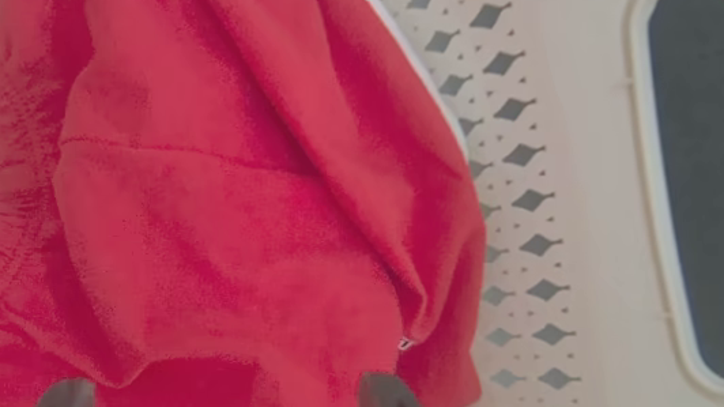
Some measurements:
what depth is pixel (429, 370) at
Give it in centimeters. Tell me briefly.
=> 19cm from the camera.
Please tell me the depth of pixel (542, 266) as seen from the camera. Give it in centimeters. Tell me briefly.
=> Maybe 19cm.
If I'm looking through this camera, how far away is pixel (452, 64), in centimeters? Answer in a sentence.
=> I'd estimate 21cm.
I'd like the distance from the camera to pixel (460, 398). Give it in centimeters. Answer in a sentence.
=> The camera is 20cm from pixel (460, 398).
